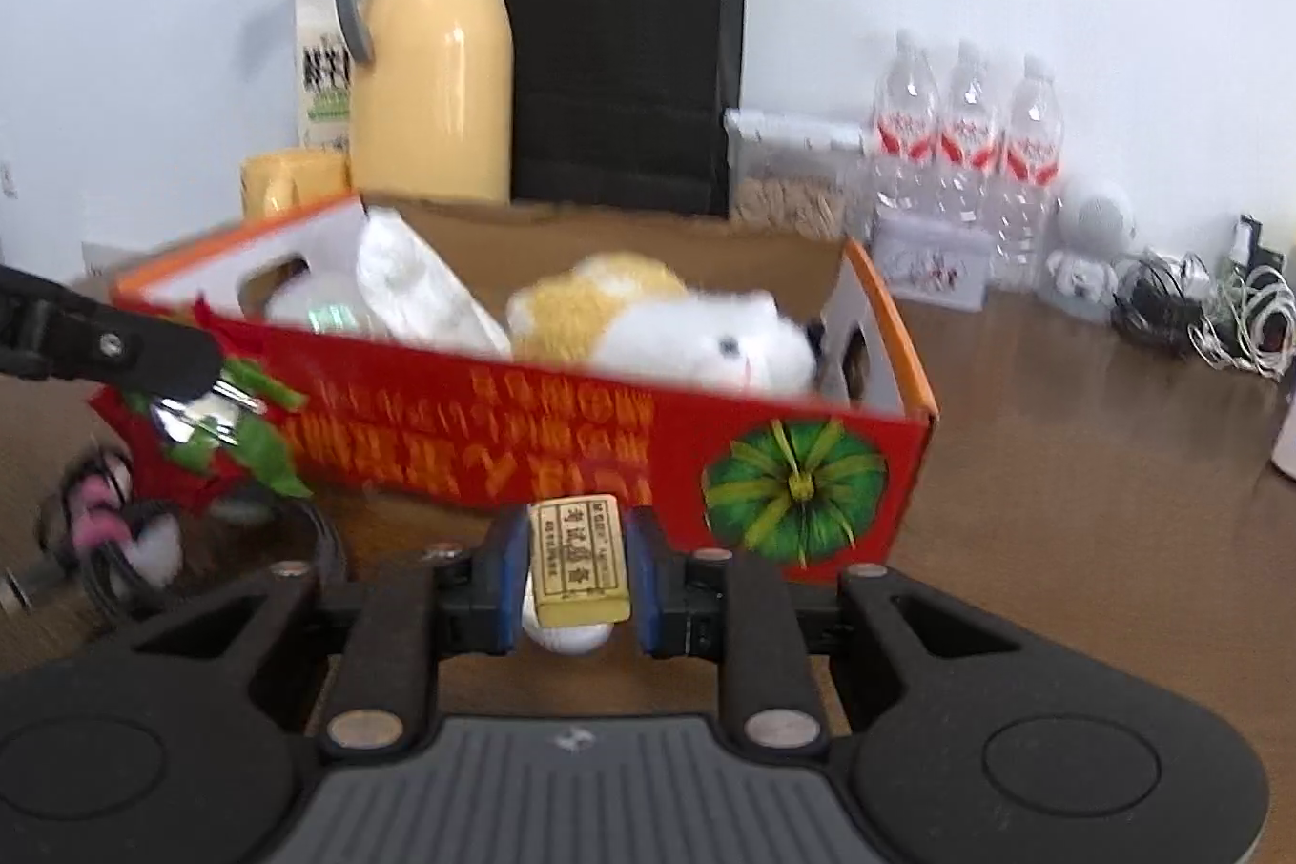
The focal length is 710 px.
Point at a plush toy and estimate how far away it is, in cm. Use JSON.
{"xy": [621, 317], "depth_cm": 26.3}
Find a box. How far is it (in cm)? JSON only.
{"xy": [472, 433], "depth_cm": 23.6}
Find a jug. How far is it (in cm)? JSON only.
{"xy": [430, 37], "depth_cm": 50.1}
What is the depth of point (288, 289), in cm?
35.8
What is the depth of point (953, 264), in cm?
51.8
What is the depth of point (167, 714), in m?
0.052
